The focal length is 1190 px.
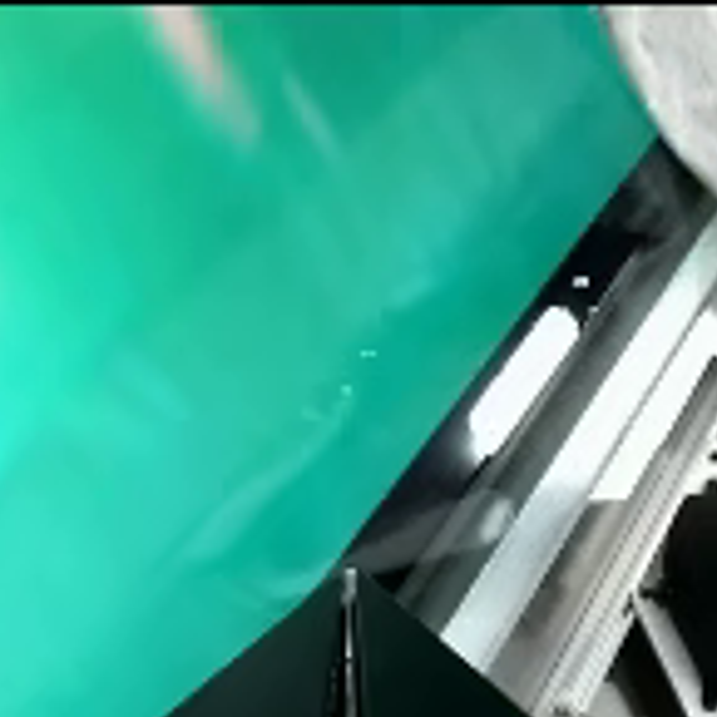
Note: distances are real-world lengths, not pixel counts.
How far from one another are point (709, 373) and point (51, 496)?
54.0 centimetres

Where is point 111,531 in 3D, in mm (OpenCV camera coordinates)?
(-102, 72, 487)

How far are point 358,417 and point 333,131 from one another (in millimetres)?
143

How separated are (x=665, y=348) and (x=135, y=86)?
425 millimetres

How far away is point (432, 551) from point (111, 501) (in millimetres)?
209

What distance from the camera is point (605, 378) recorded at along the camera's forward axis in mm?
740

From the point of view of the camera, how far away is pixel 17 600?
45.3 centimetres

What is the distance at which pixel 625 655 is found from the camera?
74.0 centimetres

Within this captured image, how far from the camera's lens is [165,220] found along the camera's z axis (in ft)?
1.692

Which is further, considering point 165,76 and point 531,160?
point 531,160

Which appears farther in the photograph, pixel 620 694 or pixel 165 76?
pixel 620 694

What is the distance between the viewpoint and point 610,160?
2.590ft

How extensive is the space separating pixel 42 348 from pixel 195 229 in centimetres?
9.6

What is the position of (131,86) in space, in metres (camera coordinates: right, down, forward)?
(-0.095, -0.114, 0.505)

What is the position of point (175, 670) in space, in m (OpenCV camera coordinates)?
(-0.080, 0.135, 0.508)

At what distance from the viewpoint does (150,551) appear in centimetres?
50.2

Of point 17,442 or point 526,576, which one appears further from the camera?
point 526,576

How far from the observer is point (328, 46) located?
596 millimetres

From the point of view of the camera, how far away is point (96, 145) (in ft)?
1.611

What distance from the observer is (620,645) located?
73.2cm

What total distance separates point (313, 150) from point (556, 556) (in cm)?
28.1
